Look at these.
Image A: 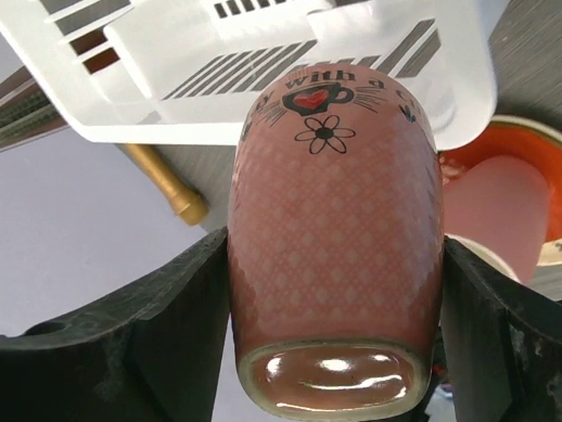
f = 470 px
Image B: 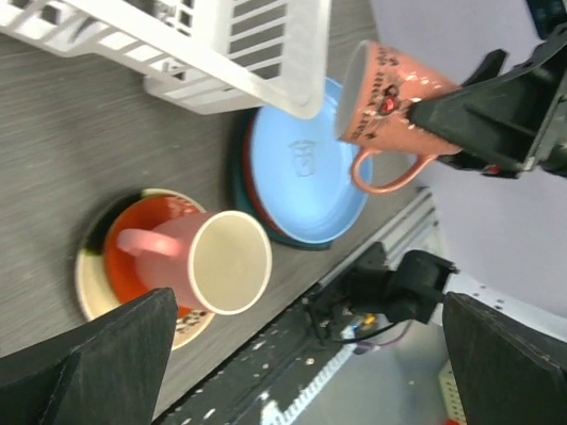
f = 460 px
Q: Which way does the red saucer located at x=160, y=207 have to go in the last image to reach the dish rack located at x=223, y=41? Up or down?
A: up
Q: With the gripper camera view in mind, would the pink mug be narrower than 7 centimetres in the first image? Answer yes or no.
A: yes
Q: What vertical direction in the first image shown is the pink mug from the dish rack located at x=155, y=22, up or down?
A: down
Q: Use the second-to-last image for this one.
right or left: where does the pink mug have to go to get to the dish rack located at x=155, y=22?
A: left
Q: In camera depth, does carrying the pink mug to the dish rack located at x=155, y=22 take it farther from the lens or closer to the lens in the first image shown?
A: farther
